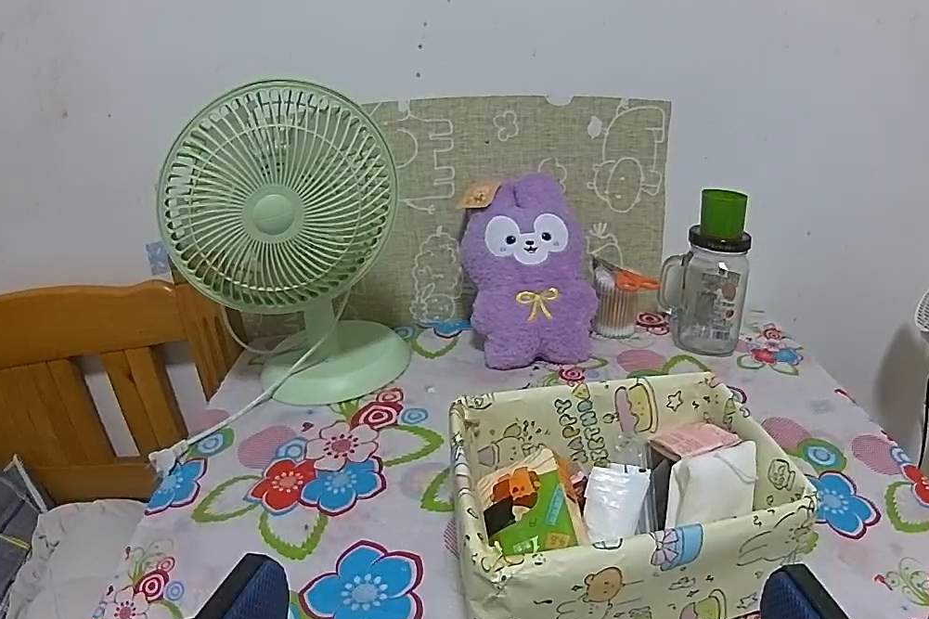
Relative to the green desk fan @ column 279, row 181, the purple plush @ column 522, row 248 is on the right in the image.
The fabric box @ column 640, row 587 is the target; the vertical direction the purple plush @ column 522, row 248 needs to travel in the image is down.
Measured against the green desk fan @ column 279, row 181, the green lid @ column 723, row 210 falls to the right in the image.
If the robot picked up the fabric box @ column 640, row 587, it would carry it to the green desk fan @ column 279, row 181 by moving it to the left in the frame.
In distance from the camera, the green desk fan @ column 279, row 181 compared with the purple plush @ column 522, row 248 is closer.
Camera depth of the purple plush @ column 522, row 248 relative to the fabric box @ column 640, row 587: farther.
